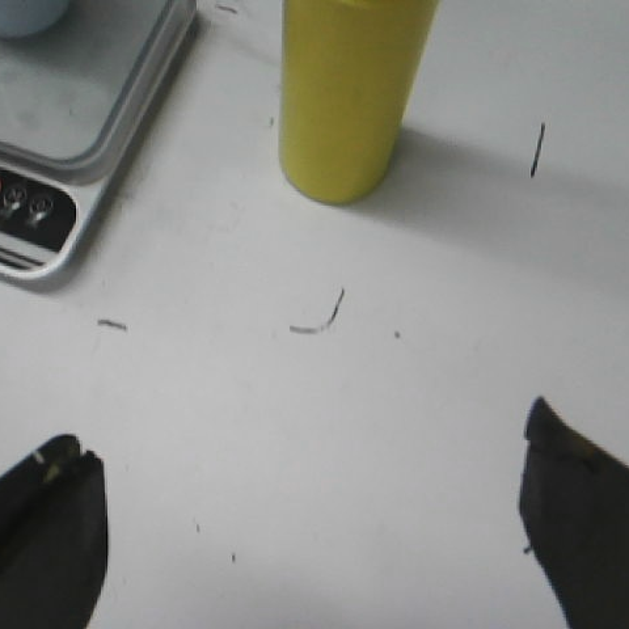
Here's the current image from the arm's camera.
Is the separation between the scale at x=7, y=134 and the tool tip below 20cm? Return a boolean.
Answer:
False
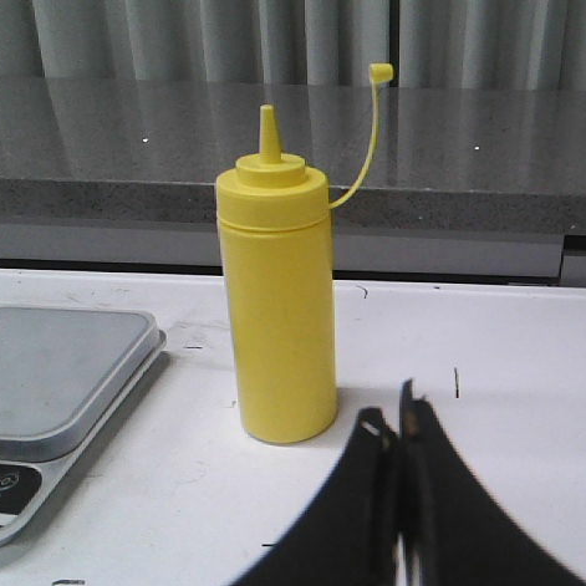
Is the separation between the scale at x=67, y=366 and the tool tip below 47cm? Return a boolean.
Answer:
True
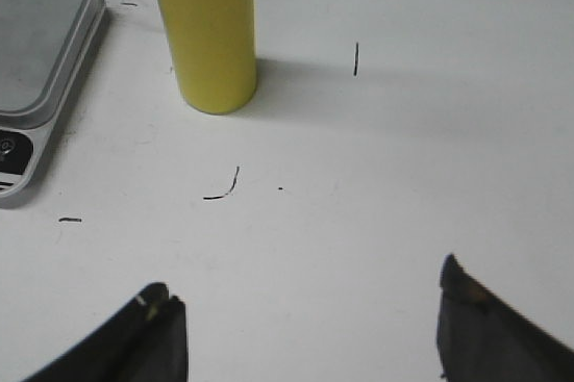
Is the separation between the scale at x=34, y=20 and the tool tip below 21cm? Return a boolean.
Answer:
False
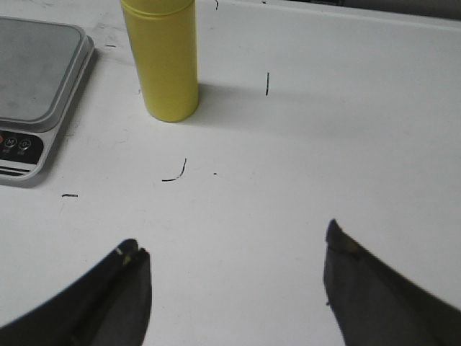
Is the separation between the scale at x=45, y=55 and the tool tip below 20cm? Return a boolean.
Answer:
False
